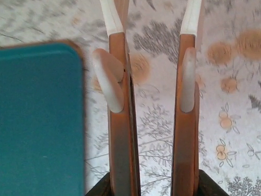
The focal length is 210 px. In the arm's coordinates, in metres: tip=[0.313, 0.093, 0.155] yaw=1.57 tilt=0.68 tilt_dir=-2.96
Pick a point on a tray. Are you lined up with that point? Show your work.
Tray: pixel (29, 136)
Going straight down, the gripper lands at: (155, 180)
Gap right in the picture ~ -0.178 m
Gap up in the picture ~ 0.034 m
Picture right, in the arm's axes = (cos(yaw), sin(yaw)) = (cos(1.57), sin(1.57)) = (0.001, 1.000)
Picture up, in the arm's axes = (-sin(yaw), cos(yaw)) = (-1.000, 0.001)
Move = gap right * picture right + gap up * picture up = -0.178 * (0.001, 1.000) + 0.034 * (-1.000, 0.001) = (-0.034, -0.178) m
Goal = tip + move = (0.313, 0.093) + (-0.034, -0.178) = (0.279, -0.085) m
Length of the move = sqrt((-0.034)**2 + (-0.178)**2) = 0.181 m
Lined up (within 0.02 m)? 0.181 >= 0.02, so no
